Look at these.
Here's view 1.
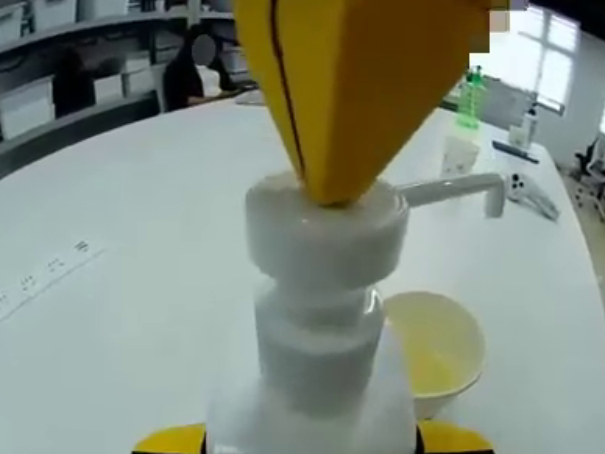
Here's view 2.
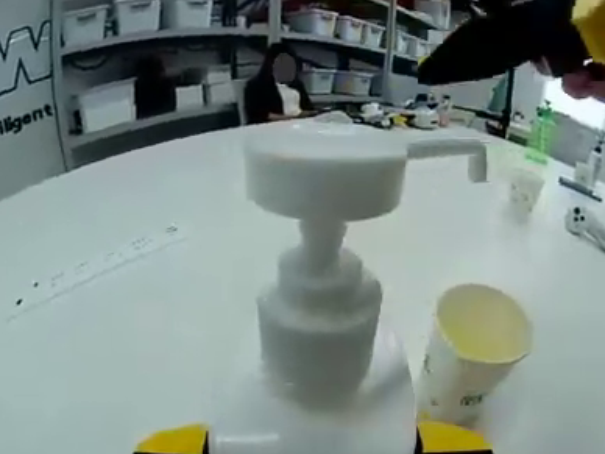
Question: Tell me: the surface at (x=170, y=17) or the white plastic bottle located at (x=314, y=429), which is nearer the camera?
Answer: The white plastic bottle located at (x=314, y=429)

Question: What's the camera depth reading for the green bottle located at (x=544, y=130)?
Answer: 40.4 in

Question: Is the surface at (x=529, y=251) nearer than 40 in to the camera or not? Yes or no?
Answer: Yes

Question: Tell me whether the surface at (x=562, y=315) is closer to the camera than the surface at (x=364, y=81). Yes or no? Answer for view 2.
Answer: Yes

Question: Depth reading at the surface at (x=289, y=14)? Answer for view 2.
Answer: 105.9 in

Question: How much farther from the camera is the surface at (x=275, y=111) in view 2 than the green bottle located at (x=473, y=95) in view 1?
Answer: 42.2 in

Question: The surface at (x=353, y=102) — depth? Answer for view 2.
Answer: 131.9 in

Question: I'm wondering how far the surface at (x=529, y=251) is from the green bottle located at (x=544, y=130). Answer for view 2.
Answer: 38.4 in

